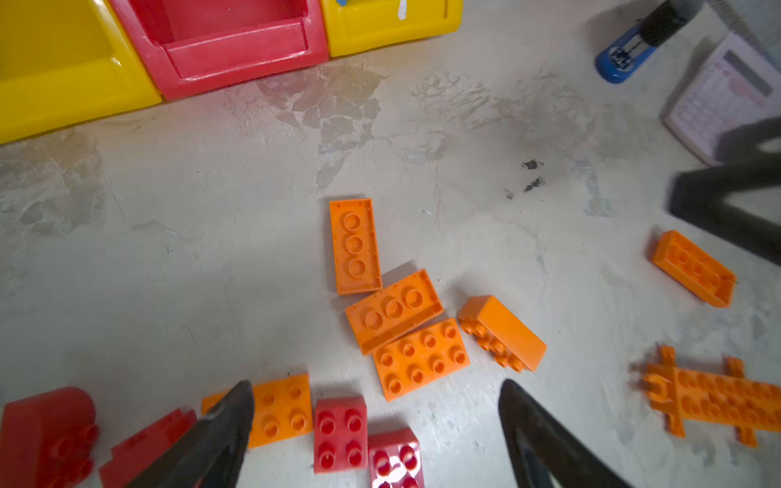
Q: To swap the places of the orange lego near column 283, row 399 and the orange brick near column 427, row 354, which way in the image must the orange lego near column 283, row 399 move, left or right?
A: right
Q: If a box is put right beside the orange brick near column 427, row 354 on its left-hand side in the picture, is it horizontally closer to the orange lego near column 283, row 399 than the orange brick near column 427, row 354 is?
A: yes
Q: If this photo were printed mirror-reversed across a two-page spread, which page would the red bin near column 207, row 44 be on, left or right?
A: right
